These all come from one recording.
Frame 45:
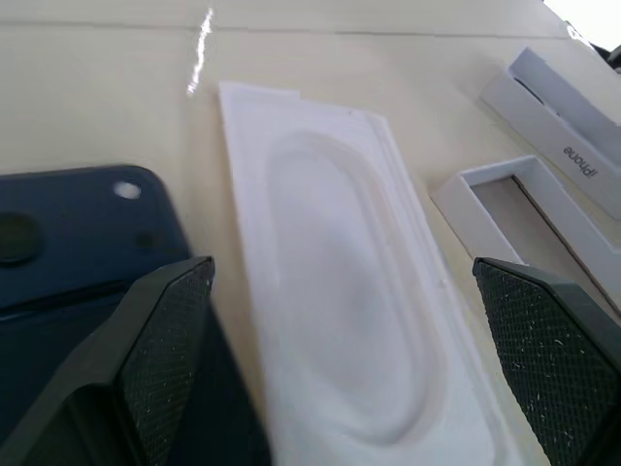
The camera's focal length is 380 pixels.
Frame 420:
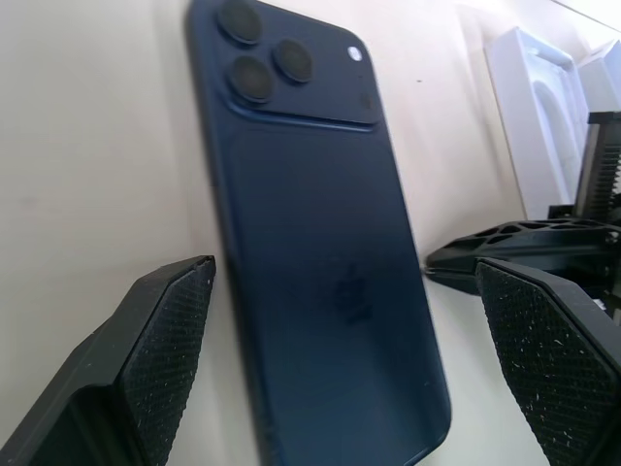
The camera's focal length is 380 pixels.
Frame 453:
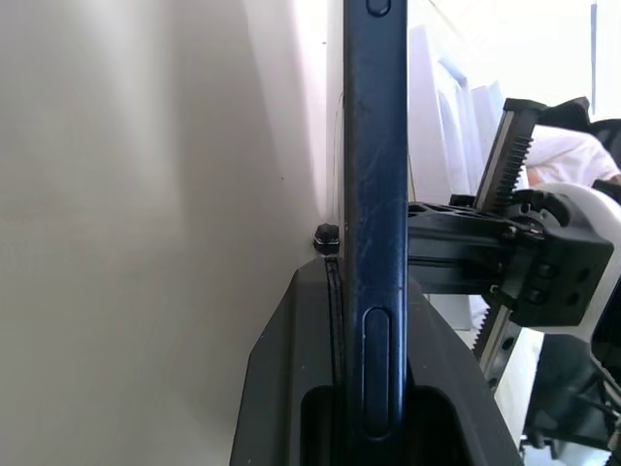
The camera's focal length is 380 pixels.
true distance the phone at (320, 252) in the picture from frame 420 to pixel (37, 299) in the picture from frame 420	7.0 centimetres
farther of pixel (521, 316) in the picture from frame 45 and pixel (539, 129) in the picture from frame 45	pixel (539, 129) in the picture from frame 45
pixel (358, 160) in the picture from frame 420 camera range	13.0 centimetres
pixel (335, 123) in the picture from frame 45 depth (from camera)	19.4 centimetres
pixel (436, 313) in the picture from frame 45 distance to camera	15.8 centimetres
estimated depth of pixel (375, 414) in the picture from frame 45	12.4 centimetres
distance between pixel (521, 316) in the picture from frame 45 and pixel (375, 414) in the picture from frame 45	6.5 centimetres
